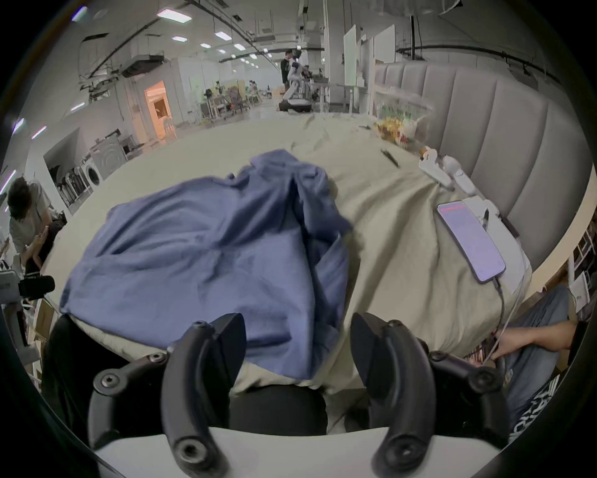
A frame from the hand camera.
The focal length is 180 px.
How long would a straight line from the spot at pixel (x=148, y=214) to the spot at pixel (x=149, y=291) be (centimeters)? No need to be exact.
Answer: about 20 centimeters
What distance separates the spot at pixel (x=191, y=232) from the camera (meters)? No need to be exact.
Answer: about 0.25 meters
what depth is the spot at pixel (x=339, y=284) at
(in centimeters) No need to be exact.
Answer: about 17 centimeters
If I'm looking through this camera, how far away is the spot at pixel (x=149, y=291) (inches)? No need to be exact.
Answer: about 7 inches
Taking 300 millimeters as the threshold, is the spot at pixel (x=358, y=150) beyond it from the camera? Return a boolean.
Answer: true
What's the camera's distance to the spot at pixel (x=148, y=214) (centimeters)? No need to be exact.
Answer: about 29 centimeters
